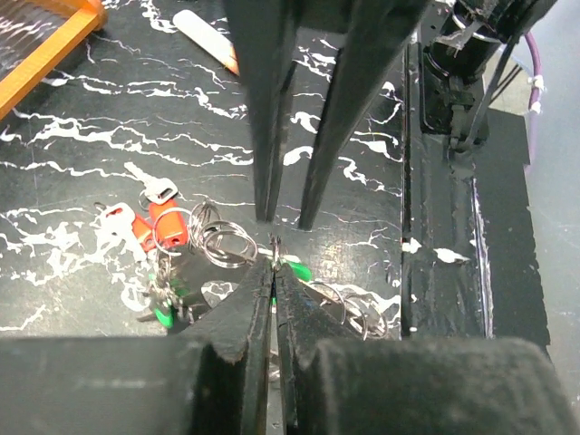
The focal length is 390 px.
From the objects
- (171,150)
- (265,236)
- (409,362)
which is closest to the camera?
(409,362)

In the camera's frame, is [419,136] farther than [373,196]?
Yes

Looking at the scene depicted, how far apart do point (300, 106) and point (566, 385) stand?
1.081 ft

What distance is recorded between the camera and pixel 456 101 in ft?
1.342

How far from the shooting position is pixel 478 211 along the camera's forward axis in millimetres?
367

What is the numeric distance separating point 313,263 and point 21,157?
0.854 ft

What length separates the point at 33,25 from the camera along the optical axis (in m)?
0.380

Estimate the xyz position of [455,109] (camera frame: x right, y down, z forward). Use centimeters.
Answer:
(16.9, -11.0, 40.4)

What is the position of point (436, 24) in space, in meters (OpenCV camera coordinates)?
(0.156, -0.206, 0.421)

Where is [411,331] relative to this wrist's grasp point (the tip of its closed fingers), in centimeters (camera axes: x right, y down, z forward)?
(10.3, 7.1, 16.4)

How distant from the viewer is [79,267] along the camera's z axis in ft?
0.953

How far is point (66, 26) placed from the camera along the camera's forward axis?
0.360 m

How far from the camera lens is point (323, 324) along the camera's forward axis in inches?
3.32

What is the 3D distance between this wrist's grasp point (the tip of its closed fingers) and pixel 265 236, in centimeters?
17.6

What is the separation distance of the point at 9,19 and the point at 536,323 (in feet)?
1.851

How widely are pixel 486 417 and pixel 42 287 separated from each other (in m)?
0.321

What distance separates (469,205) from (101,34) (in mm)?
400

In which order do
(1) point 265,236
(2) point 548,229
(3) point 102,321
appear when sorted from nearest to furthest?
(3) point 102,321 < (1) point 265,236 < (2) point 548,229

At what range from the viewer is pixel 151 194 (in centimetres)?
32.2

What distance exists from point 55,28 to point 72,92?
8.4cm

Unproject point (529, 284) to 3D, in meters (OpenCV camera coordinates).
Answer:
(0.208, 0.058, 0.343)

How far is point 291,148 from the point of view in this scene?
0.366 metres

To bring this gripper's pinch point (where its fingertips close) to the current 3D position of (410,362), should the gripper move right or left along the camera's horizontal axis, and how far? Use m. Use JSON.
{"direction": "right", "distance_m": 0.016}

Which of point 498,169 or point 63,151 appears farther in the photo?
point 498,169

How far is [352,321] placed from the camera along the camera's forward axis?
30.3cm

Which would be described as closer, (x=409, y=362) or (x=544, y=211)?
(x=409, y=362)

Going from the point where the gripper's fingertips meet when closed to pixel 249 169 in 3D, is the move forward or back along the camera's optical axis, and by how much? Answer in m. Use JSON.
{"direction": "forward", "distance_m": 0.201}
